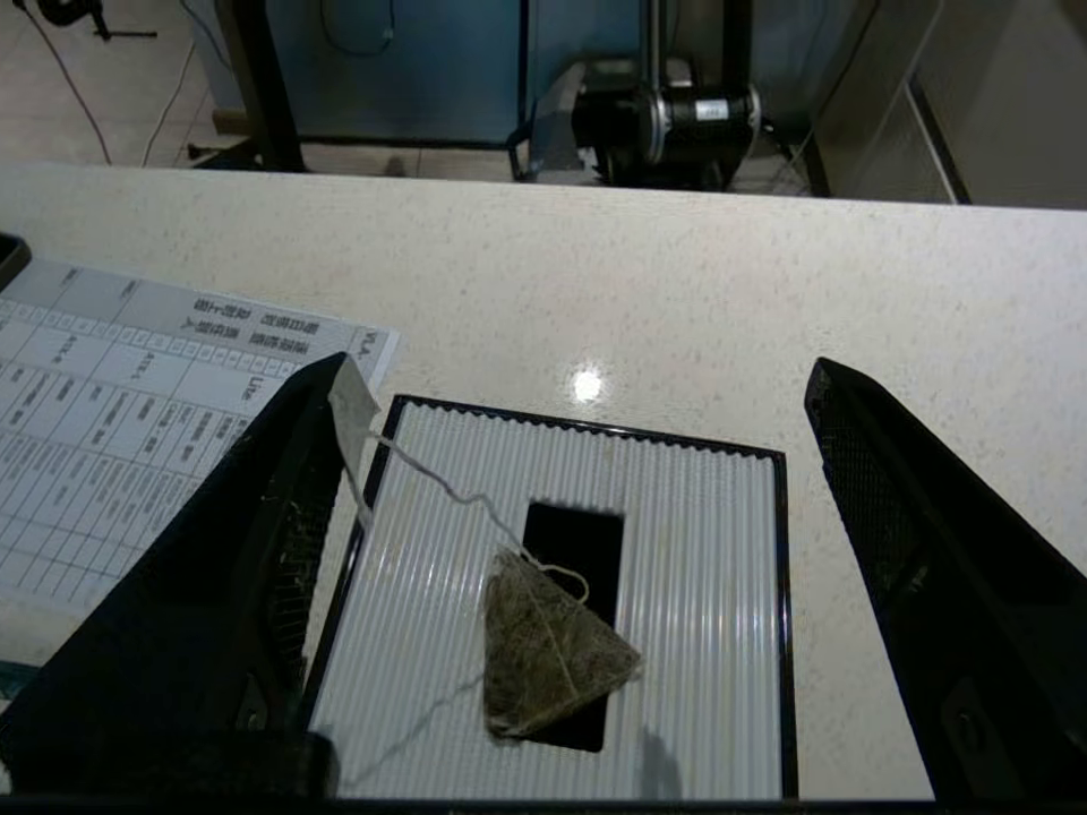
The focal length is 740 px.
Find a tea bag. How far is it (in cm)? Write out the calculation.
Pixel: (553, 650)
Edges: (491, 565), (575, 713)
Apparent size = sqrt((575 - 491)^2 + (713 - 565)^2) = 170 px
True size ≈ 4.8 cm
Depth = focal length * true size / apparent size = 740 * 4.8 / 170 = 20.9 cm
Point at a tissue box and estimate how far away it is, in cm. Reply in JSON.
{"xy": [701, 634], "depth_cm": 21.5}
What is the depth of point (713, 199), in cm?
51.5
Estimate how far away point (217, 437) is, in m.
0.422
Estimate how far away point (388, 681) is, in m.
0.206
